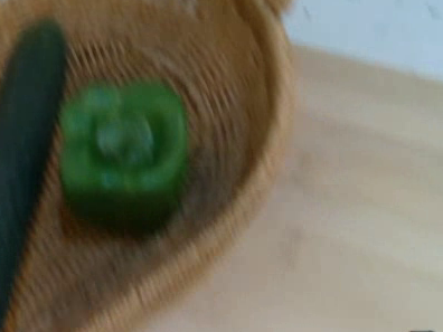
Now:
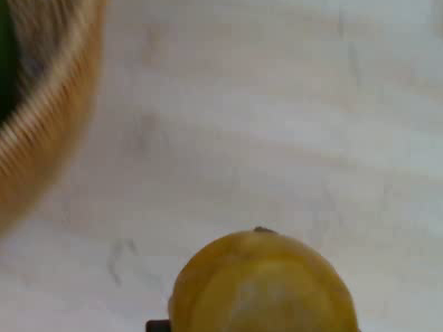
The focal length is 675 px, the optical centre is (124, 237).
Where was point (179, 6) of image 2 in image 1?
[332, 129]
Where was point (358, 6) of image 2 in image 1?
out of view
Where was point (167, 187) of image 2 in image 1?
[312, 300]
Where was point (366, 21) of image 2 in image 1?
out of view
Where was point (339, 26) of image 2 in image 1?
out of view
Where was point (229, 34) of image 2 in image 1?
[381, 161]
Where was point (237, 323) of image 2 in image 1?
out of view
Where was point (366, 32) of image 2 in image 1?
out of view
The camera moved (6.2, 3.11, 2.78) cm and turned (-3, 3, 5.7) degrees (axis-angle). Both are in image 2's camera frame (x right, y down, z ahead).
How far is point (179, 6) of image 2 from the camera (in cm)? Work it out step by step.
In image 1: (332, 129)
Lens distortion: small
With the camera's turn undone = (332, 129) rotated by (3, -3, -5.7) degrees = (283, 76)
Shift in x = 283 - 179 = 104 px
Pixels from centre = 283 - 124 = 159 px
Depth = (focal length * move right - pixels from centre * move ahead) / shift = (675 * 6.2 - 159 * 2.78) / 104 = (4185 - 442.02) / 104 = 3742.98 / 104 = 36.0 cm
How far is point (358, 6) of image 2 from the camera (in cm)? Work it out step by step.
In image 1: out of view, so can't triangulate
Depth ≈ 34.4 cm
